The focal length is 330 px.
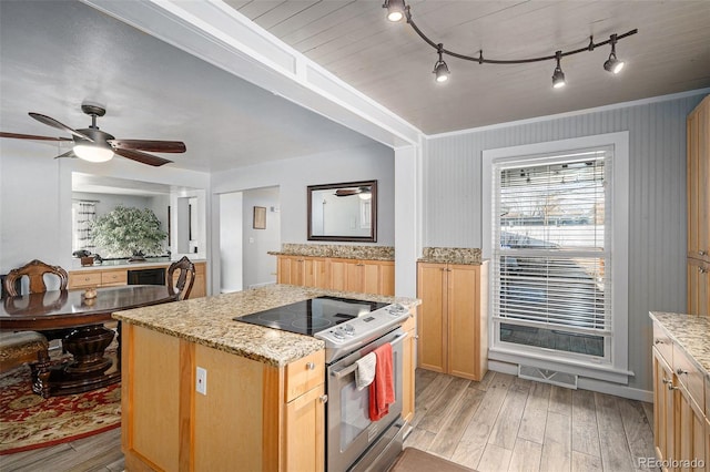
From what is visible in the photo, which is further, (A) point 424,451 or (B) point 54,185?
(B) point 54,185

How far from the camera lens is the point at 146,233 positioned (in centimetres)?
619

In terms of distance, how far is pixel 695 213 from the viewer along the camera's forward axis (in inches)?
93.7

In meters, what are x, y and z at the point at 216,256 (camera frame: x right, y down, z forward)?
(-2.63, 0.39, 6.38)

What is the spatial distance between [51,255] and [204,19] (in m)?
4.41

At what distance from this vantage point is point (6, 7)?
1663mm

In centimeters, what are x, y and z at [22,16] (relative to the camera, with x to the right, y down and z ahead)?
(-173, -115, 174)

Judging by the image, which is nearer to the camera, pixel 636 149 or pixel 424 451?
pixel 424 451

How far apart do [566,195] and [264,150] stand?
362 centimetres

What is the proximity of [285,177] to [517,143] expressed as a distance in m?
3.25

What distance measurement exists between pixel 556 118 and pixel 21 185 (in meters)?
5.96

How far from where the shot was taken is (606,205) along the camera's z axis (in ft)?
9.82

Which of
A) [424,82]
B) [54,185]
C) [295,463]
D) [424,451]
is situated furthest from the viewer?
[54,185]

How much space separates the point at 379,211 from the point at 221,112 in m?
2.05

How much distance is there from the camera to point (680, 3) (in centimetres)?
158

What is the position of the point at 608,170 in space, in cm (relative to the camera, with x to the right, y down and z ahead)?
(224, -58, 296)

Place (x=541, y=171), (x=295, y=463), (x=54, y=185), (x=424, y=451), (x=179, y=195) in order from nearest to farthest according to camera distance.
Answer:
(x=295, y=463) → (x=424, y=451) → (x=541, y=171) → (x=54, y=185) → (x=179, y=195)

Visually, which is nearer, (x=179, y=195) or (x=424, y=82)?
(x=424, y=82)

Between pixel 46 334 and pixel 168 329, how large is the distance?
9.46ft

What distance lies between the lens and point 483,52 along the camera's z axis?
2010mm

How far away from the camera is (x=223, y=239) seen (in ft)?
25.2

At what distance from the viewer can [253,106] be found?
9.84ft

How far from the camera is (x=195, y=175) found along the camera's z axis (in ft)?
20.2
